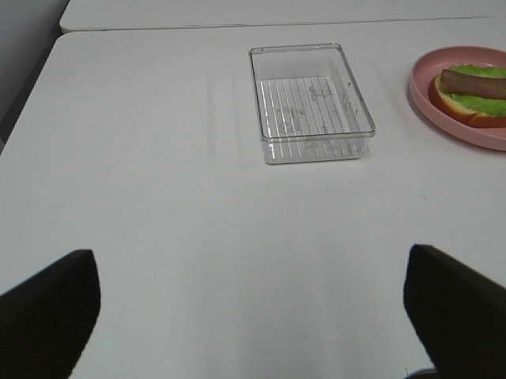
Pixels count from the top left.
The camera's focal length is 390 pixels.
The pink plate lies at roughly 589 mm from the camera.
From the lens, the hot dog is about 520 mm away.
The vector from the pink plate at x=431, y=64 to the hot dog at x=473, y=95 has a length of 95 mm.
